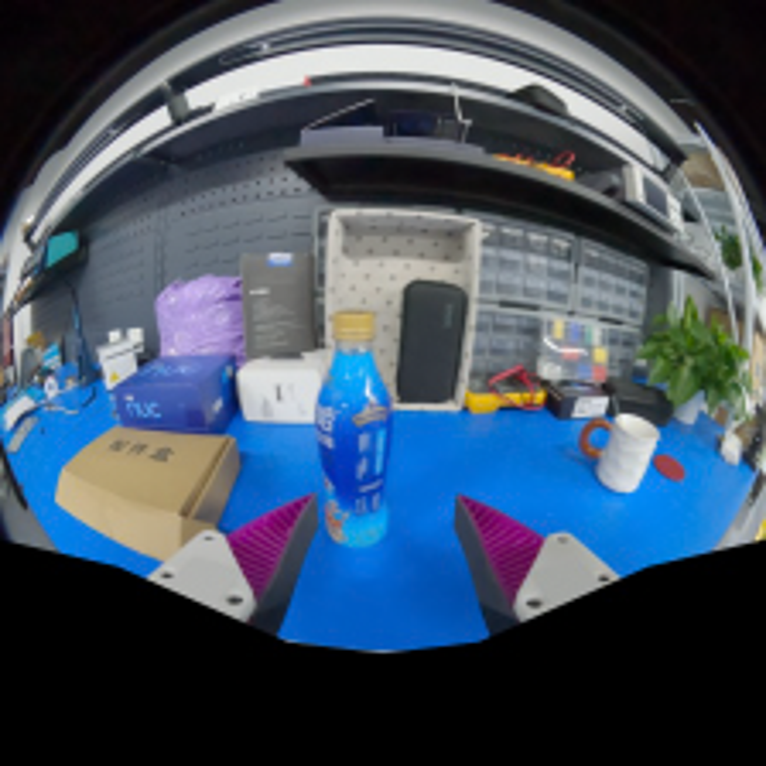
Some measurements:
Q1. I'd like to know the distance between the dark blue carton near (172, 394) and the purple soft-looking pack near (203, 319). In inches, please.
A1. 8.4 in

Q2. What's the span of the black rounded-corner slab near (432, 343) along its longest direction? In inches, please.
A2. 8.6 in

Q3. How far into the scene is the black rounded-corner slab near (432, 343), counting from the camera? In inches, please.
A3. 19.7 in

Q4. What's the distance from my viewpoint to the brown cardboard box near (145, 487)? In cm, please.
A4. 20.6 cm

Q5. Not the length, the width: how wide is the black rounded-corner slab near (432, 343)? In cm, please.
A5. 10.0 cm

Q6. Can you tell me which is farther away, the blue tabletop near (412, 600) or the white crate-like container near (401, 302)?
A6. The white crate-like container

